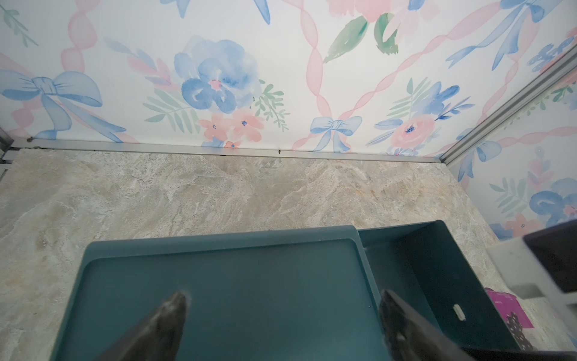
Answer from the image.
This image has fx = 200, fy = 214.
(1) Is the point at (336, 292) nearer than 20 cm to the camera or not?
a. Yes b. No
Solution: a
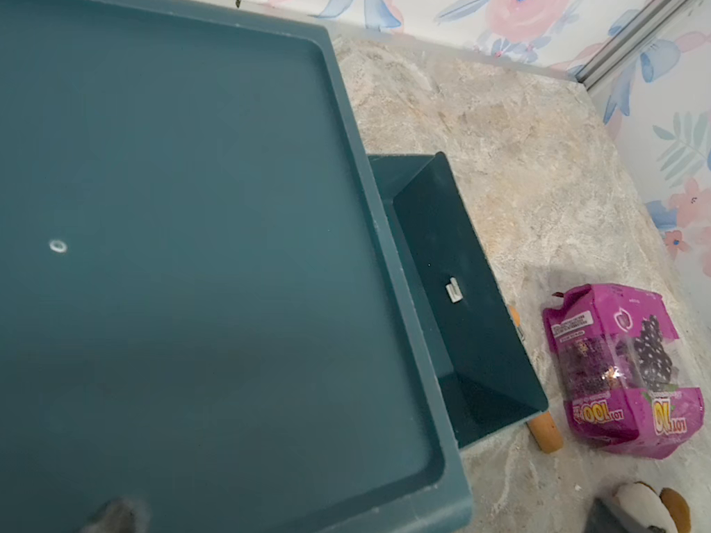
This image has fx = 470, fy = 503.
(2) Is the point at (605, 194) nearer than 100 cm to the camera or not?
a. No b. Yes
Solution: b
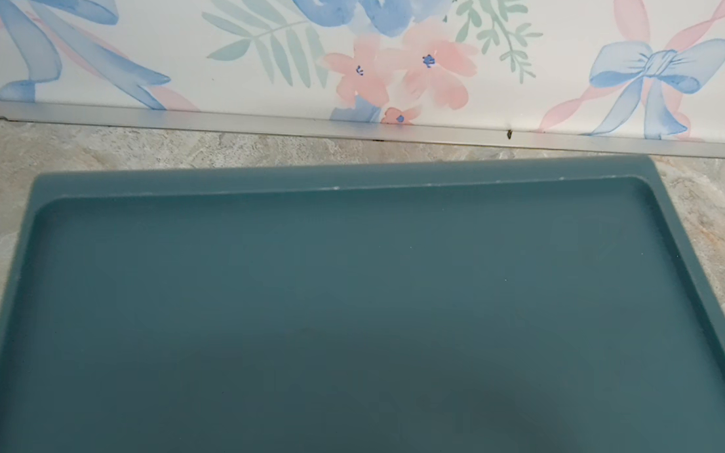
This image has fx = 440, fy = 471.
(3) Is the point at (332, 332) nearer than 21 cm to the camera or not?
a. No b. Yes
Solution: b
